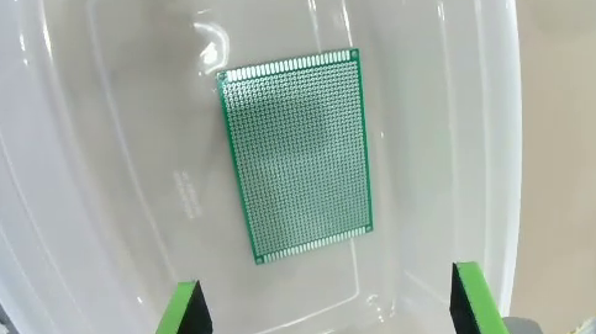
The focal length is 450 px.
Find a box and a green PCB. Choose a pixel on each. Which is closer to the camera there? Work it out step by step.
Box: at (491, 86), depth ≈ 17.4 cm
Green PCB: at (296, 155), depth ≈ 25.9 cm
Depths: 17.4 < 25.9
Closer: box
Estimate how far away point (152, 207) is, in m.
0.242
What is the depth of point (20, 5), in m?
0.183
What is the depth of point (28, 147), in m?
0.207
